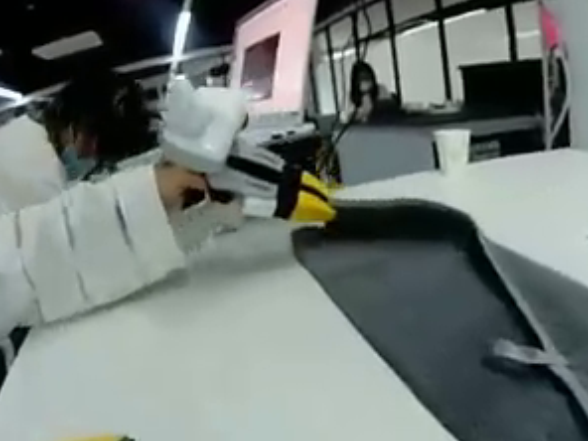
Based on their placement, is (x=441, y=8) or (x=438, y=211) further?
(x=441, y=8)

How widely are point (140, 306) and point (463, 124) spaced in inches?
93.11

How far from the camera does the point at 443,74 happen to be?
14.294 ft

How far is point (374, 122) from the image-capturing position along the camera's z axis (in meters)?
2.919

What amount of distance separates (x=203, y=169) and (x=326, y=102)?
6.542m

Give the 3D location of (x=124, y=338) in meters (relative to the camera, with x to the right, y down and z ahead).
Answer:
(-0.155, 0.101, 0.346)

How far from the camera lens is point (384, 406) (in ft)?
0.695

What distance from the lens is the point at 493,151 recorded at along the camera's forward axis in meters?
2.438

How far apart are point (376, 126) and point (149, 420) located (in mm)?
2763

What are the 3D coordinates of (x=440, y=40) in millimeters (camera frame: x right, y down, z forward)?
(1574, -2075, 4257)

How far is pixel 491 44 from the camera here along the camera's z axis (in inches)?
141.01

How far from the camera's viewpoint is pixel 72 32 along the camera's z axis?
444.7cm

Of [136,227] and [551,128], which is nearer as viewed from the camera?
[136,227]

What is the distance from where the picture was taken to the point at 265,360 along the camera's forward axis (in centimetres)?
27.9

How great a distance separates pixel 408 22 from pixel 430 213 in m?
5.027

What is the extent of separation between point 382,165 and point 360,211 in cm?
239.8

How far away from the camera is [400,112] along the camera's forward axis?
3.144m

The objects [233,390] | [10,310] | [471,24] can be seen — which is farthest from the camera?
[471,24]

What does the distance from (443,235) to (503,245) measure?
6.6cm

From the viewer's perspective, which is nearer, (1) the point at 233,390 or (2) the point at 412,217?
(1) the point at 233,390

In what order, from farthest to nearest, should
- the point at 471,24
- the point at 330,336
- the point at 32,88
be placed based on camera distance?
the point at 32,88 → the point at 471,24 → the point at 330,336

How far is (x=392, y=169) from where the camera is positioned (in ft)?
8.826

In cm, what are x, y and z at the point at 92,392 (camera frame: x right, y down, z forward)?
(-15.4, 12.1, 26.8)
